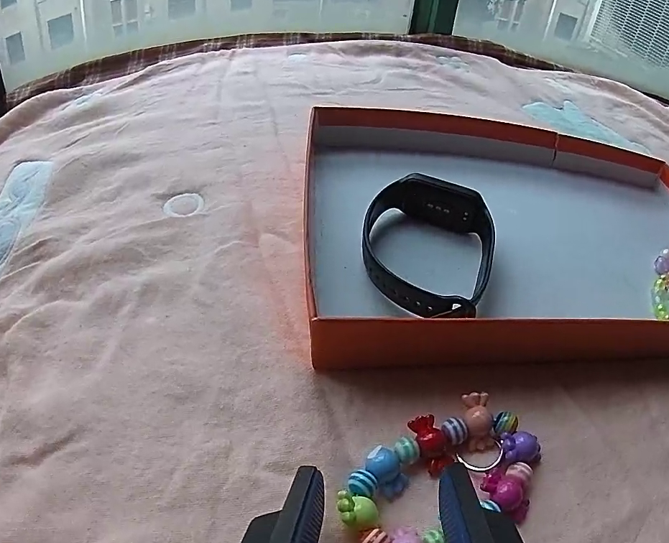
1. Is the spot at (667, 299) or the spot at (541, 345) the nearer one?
spot at (541, 345)
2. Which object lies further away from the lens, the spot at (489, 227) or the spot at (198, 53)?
spot at (198, 53)
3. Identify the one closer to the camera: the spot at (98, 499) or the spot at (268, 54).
spot at (98, 499)
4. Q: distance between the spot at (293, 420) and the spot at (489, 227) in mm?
133
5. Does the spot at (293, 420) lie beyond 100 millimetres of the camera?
Yes.
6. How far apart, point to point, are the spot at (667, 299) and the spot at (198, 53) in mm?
514
